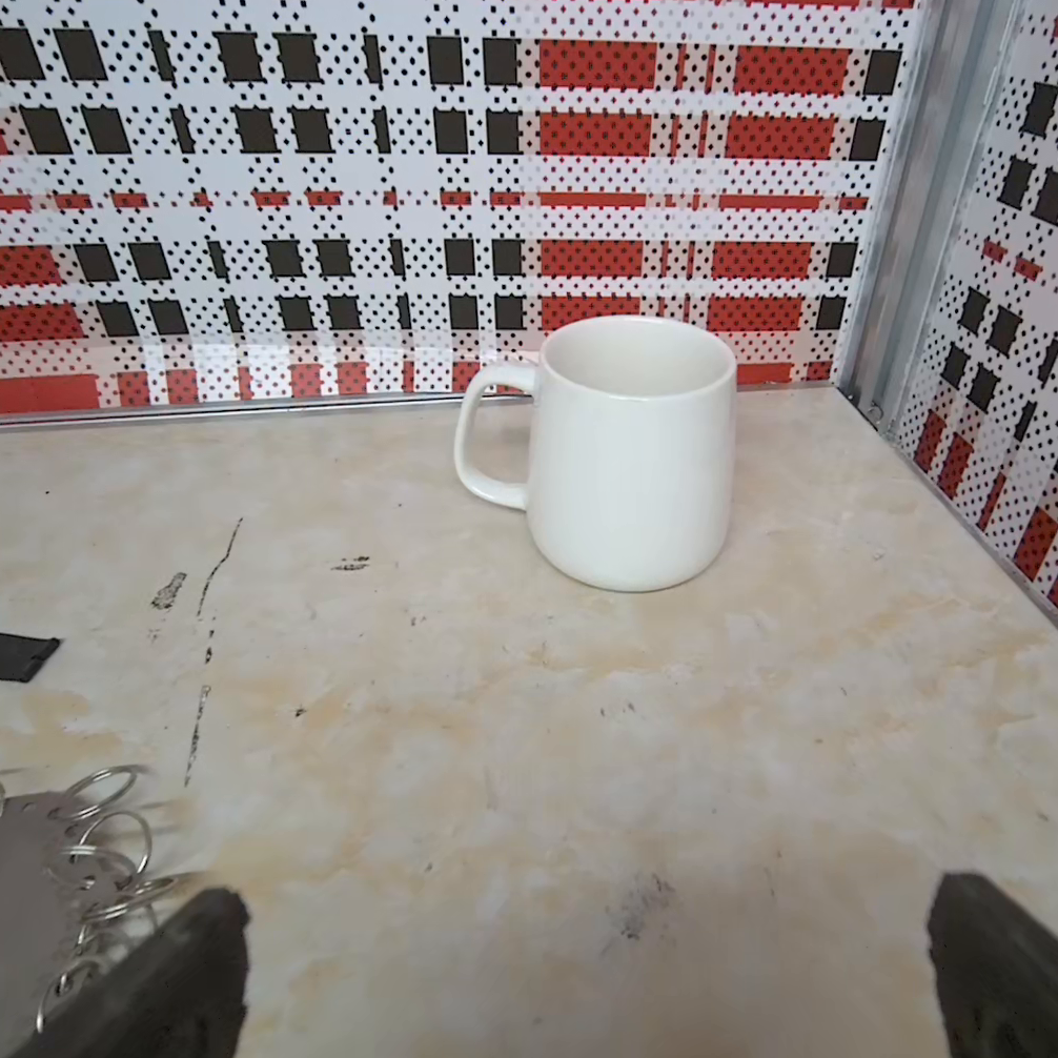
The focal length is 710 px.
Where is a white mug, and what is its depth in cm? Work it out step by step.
Location: (622, 496)
Edges: (585, 582), (602, 317)
Size in pixels = √((602 − 585)² + (582 − 317)²) = 266 px
Physical size ≈ 11.0 cm
Distance = focal length × physical size ÷ size in pixels = 710 × 11.0 ÷ 266 = 29.4 cm
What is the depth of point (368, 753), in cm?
24.4
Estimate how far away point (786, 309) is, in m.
0.49
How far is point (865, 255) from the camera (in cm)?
47.6
